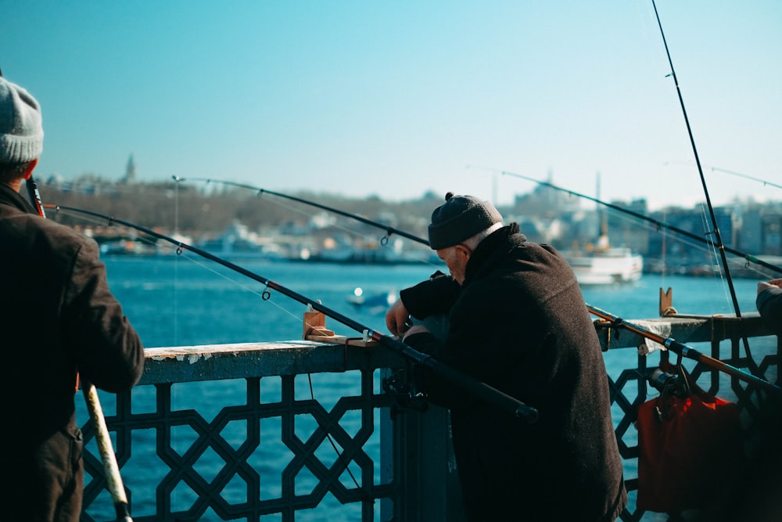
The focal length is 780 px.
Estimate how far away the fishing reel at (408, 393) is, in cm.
244.8
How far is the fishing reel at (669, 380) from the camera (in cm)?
318.8
